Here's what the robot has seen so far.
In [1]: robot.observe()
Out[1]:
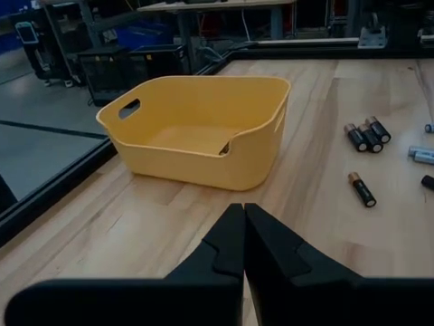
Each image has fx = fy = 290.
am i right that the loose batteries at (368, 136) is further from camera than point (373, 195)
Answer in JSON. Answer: {"answer": true}
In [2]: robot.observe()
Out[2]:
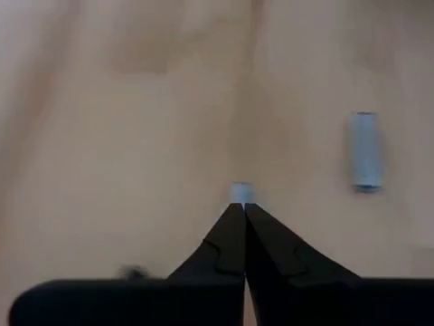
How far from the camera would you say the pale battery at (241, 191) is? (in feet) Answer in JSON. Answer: {"answer_ft": 0.5}
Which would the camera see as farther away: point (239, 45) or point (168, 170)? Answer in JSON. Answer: {"answer": "point (239, 45)"}
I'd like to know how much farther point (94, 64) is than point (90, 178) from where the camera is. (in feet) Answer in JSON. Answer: {"answer_ft": 0.1}
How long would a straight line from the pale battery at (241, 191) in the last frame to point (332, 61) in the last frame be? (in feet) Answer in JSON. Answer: {"answer_ft": 0.3}
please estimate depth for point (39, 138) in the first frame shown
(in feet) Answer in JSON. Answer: {"answer_ft": 7.4}
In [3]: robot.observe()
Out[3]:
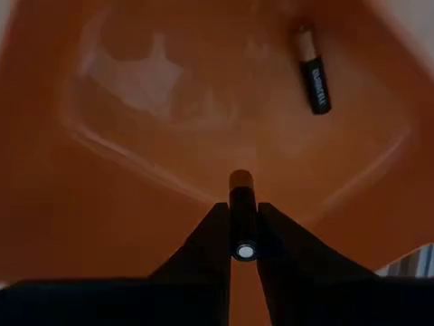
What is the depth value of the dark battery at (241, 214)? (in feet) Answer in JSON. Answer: {"answer_ft": 0.3}
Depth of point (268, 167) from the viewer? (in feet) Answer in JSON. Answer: {"answer_ft": 0.6}
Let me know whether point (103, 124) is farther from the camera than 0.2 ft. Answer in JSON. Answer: {"answer": true}
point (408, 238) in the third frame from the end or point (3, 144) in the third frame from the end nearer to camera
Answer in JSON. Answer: {"answer": "point (408, 238) in the third frame from the end"}
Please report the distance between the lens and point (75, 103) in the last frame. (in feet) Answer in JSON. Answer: {"answer_ft": 0.5}
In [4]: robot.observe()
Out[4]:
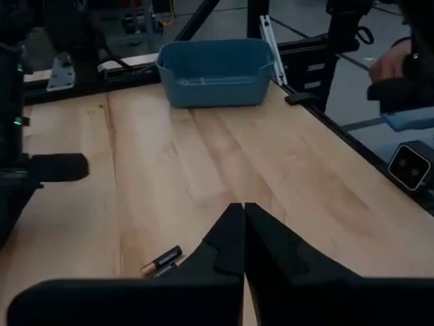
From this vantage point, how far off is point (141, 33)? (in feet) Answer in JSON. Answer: {"answer_ft": 10.3}
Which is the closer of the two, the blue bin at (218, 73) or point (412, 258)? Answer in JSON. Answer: {"answer": "point (412, 258)"}
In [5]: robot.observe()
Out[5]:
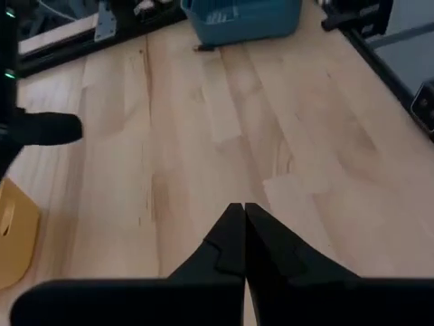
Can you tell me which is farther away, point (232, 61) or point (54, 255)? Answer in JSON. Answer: {"answer": "point (232, 61)"}
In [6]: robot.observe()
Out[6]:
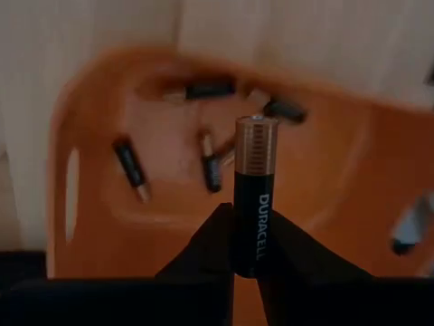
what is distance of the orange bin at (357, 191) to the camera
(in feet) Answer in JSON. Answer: {"answer_ft": 0.7}
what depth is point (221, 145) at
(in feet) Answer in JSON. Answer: {"answer_ft": 0.6}
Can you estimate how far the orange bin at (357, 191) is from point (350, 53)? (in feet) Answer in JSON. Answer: {"answer_ft": 0.3}
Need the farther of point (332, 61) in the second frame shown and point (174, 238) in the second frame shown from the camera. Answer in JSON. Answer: {"answer": "point (332, 61) in the second frame shown"}
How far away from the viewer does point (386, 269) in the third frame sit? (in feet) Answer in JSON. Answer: {"answer_ft": 0.5}
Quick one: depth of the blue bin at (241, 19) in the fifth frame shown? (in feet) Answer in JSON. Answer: {"answer_ft": 1.6}
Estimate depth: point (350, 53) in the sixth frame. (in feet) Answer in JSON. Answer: {"answer_ft": 0.6}
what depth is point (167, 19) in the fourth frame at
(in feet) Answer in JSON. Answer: {"answer_ft": 11.4}
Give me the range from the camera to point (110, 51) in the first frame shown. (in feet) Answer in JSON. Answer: {"answer_ft": 8.1}
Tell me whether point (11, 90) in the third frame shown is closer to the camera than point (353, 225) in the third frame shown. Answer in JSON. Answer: {"answer": true}
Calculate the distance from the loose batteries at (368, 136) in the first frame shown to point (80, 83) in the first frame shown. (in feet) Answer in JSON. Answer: {"answer_ft": 11.6}
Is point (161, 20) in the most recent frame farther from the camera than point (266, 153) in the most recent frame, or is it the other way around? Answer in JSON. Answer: {"answer": "point (161, 20) in the most recent frame"}
